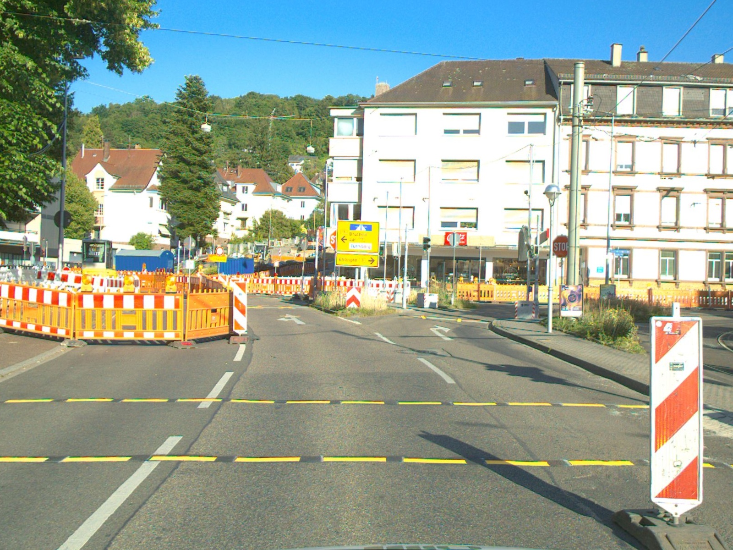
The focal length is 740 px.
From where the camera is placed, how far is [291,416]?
25.9ft

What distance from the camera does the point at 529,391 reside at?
9.88 m

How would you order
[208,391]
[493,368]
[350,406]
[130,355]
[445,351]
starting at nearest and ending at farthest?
[350,406]
[208,391]
[493,368]
[130,355]
[445,351]

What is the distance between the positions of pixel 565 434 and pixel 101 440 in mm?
4366

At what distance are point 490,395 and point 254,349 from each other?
6493mm

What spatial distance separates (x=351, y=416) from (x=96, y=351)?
25.8ft

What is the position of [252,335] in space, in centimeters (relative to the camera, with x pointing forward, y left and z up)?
(1696, 260, -132)

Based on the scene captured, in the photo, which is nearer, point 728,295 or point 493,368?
point 493,368

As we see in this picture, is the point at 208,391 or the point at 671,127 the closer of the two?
the point at 208,391

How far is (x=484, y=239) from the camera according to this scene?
154ft

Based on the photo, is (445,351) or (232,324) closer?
(445,351)

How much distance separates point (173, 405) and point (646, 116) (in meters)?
44.9

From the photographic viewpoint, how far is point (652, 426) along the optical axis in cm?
769

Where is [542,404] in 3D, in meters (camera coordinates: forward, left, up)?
(8.90, -2.12, -1.48)

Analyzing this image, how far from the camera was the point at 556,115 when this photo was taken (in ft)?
156

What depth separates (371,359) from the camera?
13223 mm

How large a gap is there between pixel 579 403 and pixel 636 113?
42664 millimetres

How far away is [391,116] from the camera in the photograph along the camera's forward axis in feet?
163

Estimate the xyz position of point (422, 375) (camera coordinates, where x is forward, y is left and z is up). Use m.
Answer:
(11.22, -0.86, -1.45)

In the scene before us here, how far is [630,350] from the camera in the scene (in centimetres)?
1514

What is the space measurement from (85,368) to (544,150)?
4030cm

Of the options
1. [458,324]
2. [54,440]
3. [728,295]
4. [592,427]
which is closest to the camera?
[54,440]

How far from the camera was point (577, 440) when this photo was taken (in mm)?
6838
